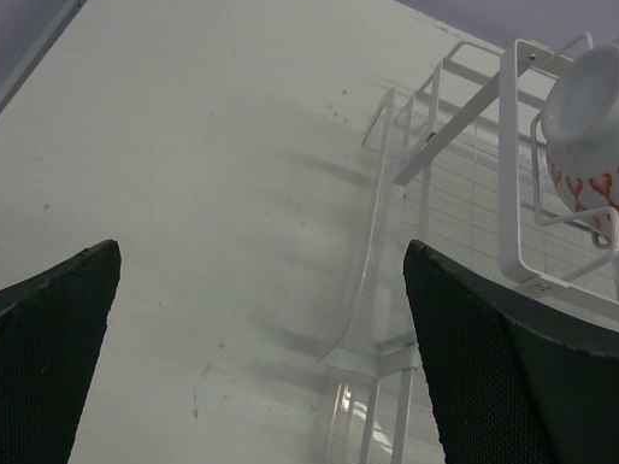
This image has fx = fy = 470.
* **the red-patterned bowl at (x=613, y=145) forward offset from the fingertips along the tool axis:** 3 in.
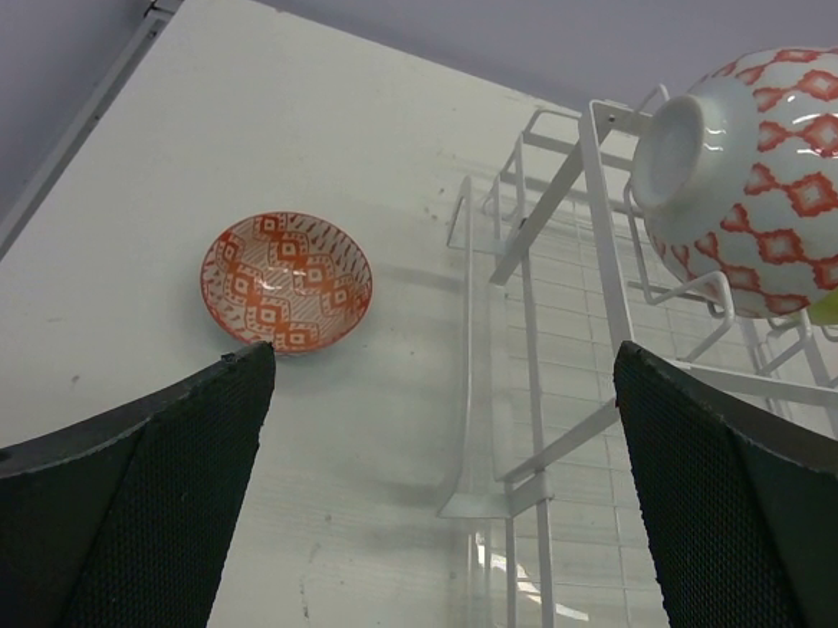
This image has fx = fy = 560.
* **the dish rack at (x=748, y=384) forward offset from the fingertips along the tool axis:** 2 in.
